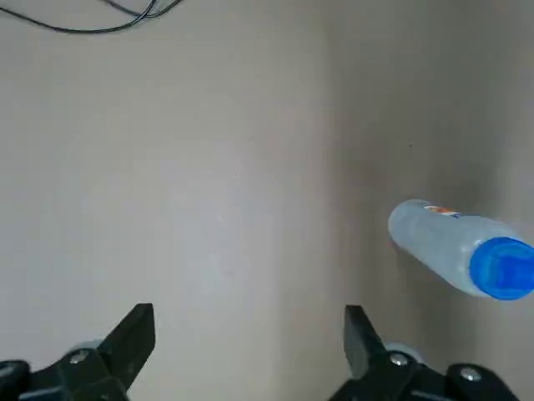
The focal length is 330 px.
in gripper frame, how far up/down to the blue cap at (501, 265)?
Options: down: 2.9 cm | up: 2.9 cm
down: 2.9 cm

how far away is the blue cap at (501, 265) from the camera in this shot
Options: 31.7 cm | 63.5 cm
31.7 cm

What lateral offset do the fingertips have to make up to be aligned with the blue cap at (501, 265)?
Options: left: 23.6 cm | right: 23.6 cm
right: 23.6 cm

